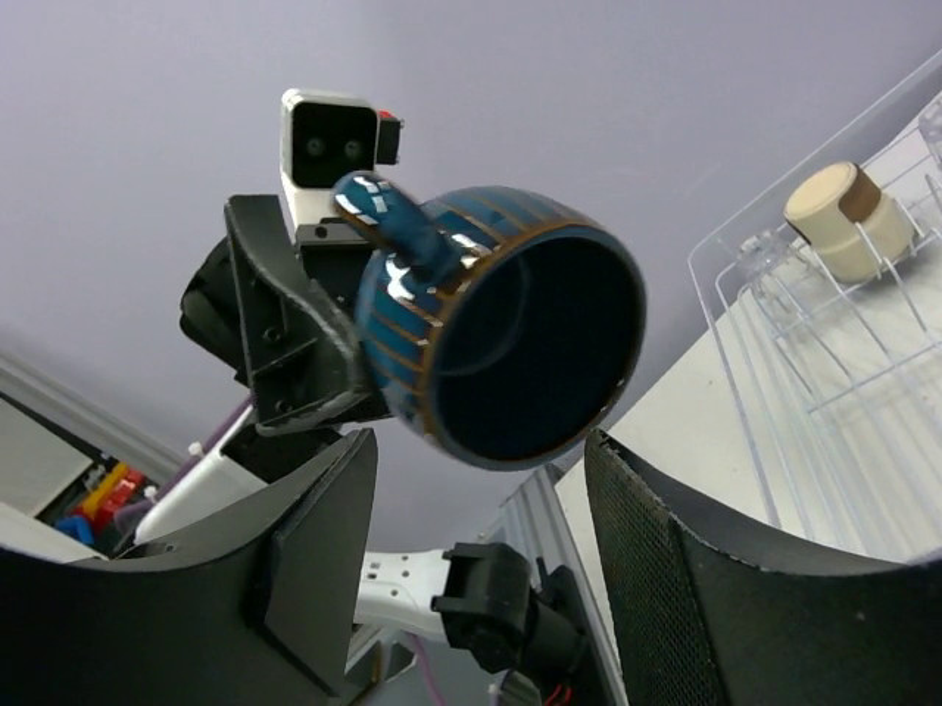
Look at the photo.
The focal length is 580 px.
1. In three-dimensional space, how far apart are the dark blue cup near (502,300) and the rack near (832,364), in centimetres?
Around 43.5 centimetres.
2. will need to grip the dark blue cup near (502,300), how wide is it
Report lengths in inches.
About 3.4 inches, judging by the image.
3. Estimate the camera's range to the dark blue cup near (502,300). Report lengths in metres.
Depth: 0.199 metres.
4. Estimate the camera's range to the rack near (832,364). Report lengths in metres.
Roughly 0.510 metres from the viewpoint.
